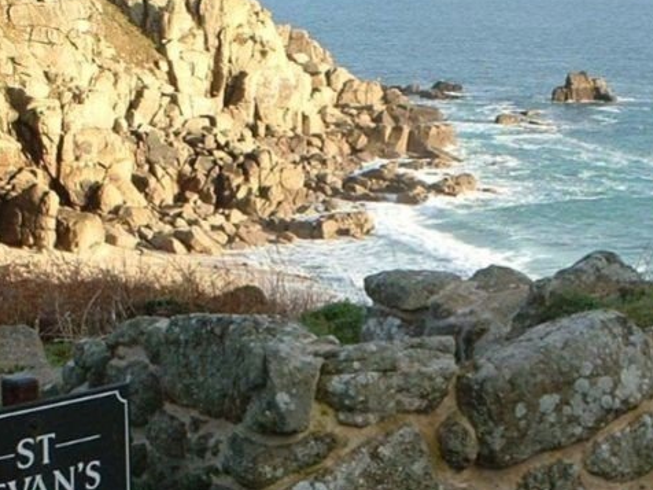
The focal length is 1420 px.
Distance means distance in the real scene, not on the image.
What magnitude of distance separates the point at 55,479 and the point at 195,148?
150ft

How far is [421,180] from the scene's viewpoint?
51908 mm

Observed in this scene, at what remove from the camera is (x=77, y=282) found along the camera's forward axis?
15.5 meters

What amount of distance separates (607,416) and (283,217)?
3710 centimetres

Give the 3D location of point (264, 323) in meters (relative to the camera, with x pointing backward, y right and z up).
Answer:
(-7.54, -0.33, -0.41)

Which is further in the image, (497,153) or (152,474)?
(497,153)

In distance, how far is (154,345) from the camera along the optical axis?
26.0 feet

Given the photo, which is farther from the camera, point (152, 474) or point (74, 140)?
point (74, 140)

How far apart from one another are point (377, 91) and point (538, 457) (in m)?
58.4

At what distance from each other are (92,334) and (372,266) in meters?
26.2

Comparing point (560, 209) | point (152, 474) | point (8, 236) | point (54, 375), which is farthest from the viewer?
point (560, 209)

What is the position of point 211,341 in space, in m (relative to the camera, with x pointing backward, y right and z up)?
(-7.55, -0.61, -0.51)

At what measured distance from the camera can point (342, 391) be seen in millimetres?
7175

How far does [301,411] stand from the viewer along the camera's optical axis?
7031 millimetres

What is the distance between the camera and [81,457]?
13.0 feet

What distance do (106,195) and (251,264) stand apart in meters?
6.47

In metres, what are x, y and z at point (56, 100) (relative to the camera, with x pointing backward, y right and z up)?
(-47.37, -8.75, 4.65)

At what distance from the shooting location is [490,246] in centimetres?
4257

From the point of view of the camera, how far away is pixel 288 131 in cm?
5745

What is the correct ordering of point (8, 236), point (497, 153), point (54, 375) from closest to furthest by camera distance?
point (54, 375) → point (8, 236) → point (497, 153)

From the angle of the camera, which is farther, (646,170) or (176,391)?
(646,170)

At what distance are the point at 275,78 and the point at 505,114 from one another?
1722 centimetres

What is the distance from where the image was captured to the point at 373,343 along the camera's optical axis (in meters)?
7.51
